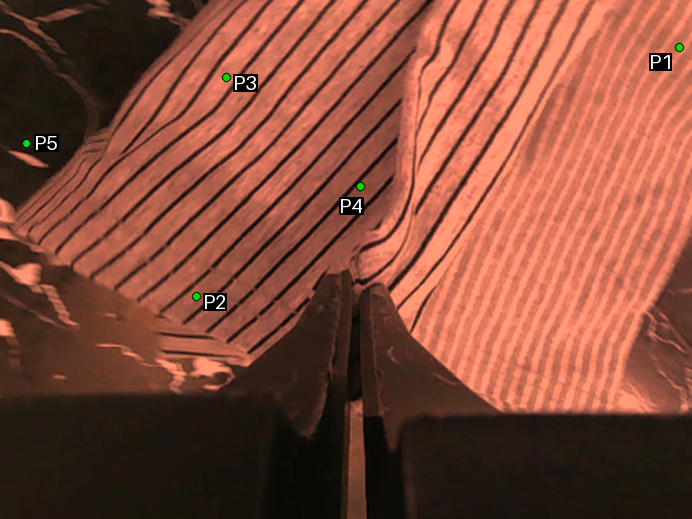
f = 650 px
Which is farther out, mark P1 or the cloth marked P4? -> mark P1
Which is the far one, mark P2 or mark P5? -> mark P5
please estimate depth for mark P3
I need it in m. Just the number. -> 0.166
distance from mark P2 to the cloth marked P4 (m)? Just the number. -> 0.053
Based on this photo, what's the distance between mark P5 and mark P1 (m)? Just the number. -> 0.239
